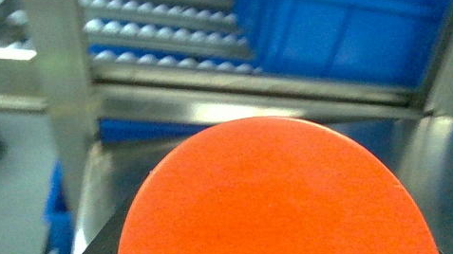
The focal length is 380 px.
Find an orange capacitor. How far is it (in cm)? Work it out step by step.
Position in the image: (269, 218)
Edge pixels: (127, 218), (423, 218)
Apparent size = 423 - 127 = 296 px
Real size ≈ 4.9 cm
Depth = focal length * real size / apparent size = 380 * 4.9 / 296 = 6.3 cm
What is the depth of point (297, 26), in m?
0.658
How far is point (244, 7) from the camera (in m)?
0.861
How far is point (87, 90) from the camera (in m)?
0.546
